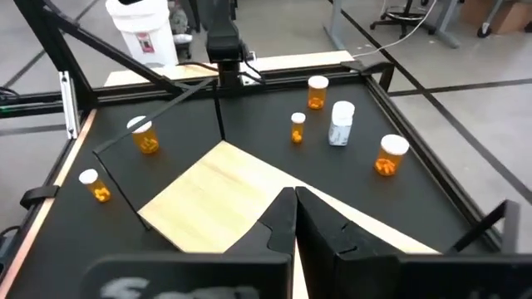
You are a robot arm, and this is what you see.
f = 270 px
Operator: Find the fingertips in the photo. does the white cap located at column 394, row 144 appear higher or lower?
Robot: The white cap located at column 394, row 144 is higher in the photo.
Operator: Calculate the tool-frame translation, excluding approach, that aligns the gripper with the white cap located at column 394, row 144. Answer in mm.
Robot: It's 211 mm to the right and 100 mm down in the gripper's frame.
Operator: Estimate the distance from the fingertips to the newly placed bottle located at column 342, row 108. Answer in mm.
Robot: About 446 mm straight-line.
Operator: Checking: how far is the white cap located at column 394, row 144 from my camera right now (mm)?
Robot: I'd say 472 mm.
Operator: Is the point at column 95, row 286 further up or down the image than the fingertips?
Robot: The point at column 95, row 286 is further down in the image.
